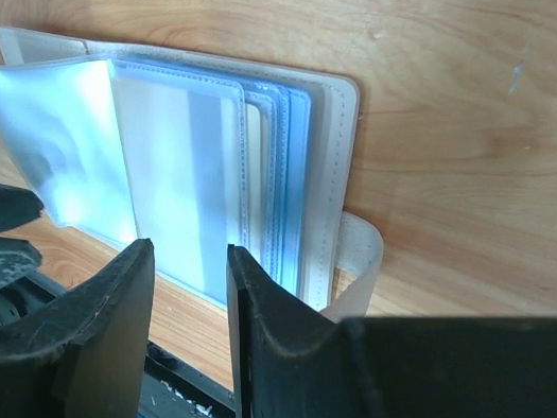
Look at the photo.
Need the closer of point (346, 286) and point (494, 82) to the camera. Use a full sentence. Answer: Of point (346, 286) and point (494, 82), nearest the camera position is point (494, 82).
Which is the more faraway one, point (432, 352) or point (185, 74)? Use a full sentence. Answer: Depth comparison of point (432, 352) and point (185, 74): the farther is point (185, 74).
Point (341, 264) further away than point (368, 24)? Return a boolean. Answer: True
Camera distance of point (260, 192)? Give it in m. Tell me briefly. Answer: Along the camera's viewing axis, point (260, 192) is 0.151 metres out.
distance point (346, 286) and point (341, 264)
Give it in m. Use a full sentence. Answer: The real-world distance between point (346, 286) and point (341, 264) is approximately 0.009 metres.
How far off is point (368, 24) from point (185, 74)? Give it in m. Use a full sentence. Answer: In the real scene, point (185, 74) and point (368, 24) are separated by 0.059 metres, point to point.
